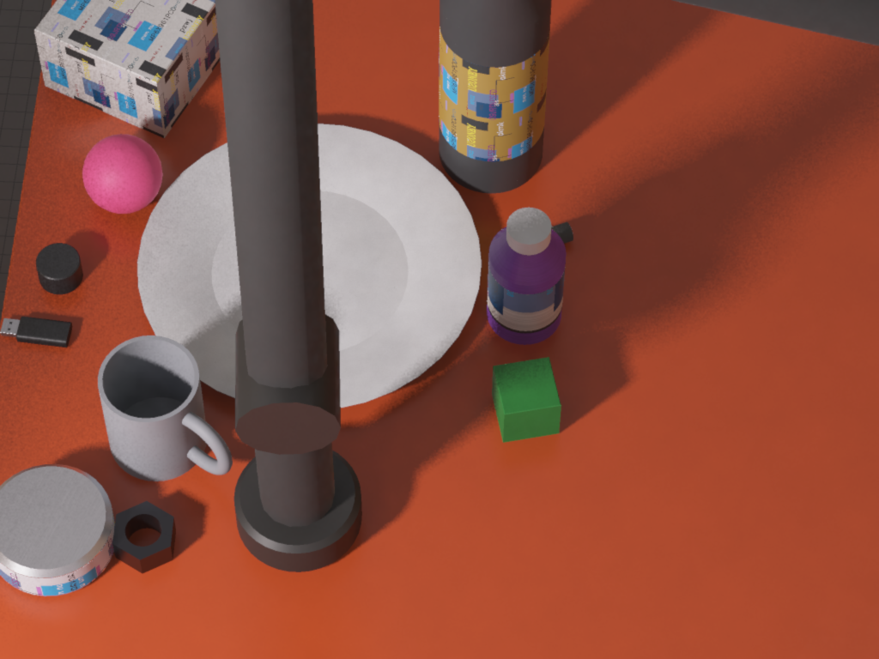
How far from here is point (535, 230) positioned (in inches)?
73.54

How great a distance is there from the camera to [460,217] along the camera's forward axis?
6.523 ft

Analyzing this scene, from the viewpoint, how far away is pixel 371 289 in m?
1.968

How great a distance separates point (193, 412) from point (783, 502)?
402 millimetres

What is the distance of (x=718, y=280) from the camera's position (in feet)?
6.490

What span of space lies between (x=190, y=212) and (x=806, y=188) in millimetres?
445

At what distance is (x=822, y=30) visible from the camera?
1.411 meters

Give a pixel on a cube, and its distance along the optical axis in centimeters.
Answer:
(526, 399), 188.0 centimeters

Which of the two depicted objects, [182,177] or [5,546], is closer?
[5,546]

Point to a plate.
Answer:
(371, 259)

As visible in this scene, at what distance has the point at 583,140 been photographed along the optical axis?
6.700 feet

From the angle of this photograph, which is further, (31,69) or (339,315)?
(31,69)

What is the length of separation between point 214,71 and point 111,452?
0.330 meters

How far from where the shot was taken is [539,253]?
73.84 inches

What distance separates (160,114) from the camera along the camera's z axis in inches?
79.38

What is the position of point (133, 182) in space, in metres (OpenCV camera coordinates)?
(-0.216, -0.104, 1.965)

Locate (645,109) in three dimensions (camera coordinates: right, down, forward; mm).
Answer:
(152, -162, 2057)

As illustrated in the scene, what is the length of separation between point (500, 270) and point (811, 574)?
0.291m

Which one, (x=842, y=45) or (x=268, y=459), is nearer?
(x=268, y=459)
